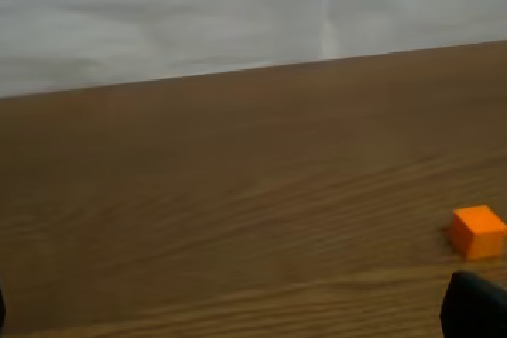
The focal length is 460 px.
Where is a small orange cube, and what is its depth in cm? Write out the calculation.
Pixel: (476, 229)
Endpoints: (473, 206), (481, 258)
Size in pixels = √((481 - 473)² + (258 - 206)²) = 53 px
Physical size ≈ 3.7 cm
Depth = focal length · physical size / size in pixels = 460 · 3.7 / 53 = 32.1 cm
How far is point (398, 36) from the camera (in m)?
0.67
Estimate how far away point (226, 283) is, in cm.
32.2
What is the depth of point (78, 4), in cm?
57.9
